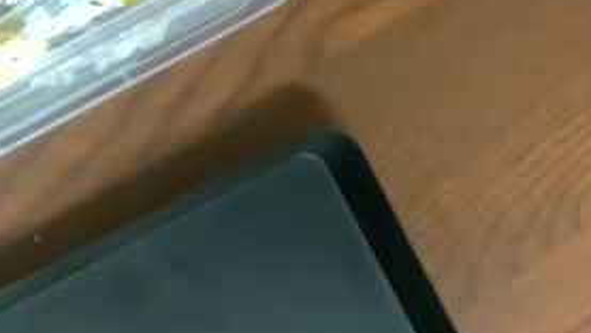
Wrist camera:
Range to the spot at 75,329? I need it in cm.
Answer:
38.3 cm from the camera.
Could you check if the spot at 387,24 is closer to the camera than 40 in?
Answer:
Yes.
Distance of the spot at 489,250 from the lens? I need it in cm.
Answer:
45.0 cm or so.
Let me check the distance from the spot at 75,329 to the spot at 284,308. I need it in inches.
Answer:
Looks like 4.8 in.
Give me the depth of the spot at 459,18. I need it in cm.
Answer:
46.6 cm.
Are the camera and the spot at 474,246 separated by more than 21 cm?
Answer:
Yes.
